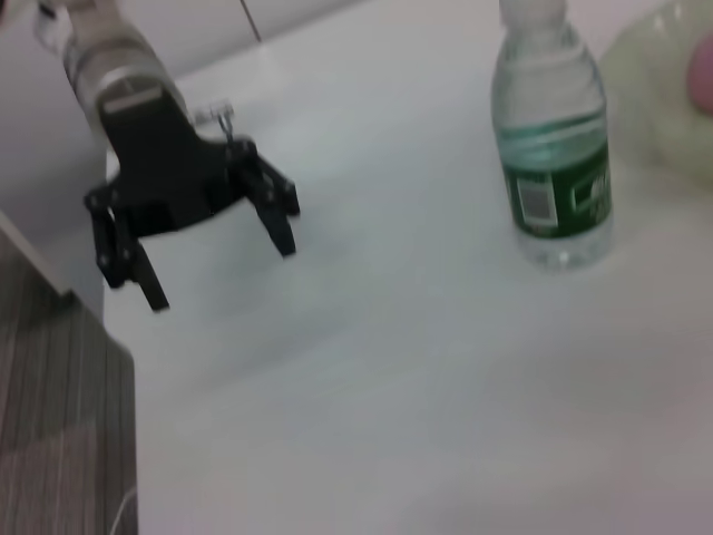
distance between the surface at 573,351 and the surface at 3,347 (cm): 190
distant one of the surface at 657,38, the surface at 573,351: surface at 657,38
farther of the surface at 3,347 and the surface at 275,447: surface at 3,347
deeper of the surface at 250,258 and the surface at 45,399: surface at 45,399
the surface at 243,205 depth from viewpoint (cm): 58
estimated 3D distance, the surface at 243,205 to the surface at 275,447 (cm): 25
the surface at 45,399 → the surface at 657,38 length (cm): 164
